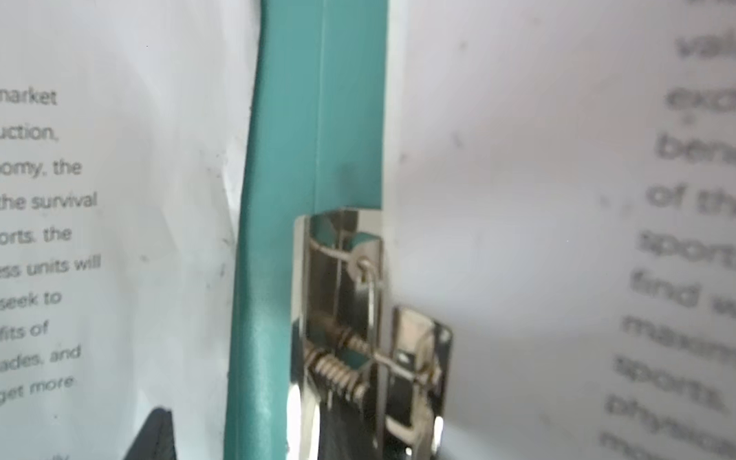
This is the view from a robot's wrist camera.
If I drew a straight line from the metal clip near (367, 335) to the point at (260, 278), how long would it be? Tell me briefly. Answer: Best guess: 3.4 cm.
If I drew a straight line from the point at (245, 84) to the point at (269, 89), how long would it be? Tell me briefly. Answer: Best guess: 0.7 cm.
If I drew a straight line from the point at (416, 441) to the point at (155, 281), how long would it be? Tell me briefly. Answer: Best guess: 7.0 cm.
